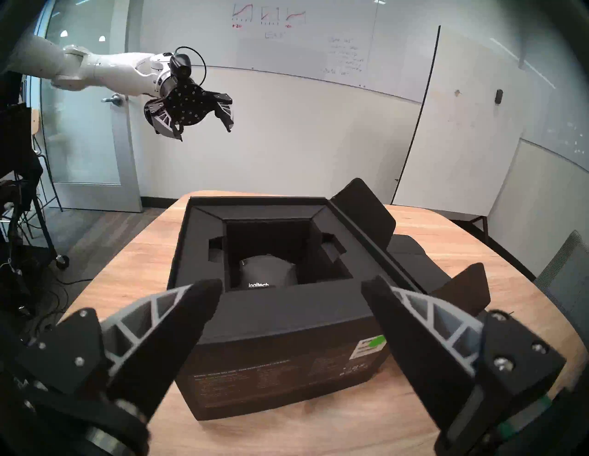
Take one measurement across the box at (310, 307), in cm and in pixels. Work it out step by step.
Real size ≈ 26.2 cm
Edges: (298, 197), (320, 395)
Size in pixels = √((320 − 298)² + (395 − 197)²) = 199 px
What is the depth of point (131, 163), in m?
1.69
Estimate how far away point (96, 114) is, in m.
1.50
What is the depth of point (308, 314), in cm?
16.6
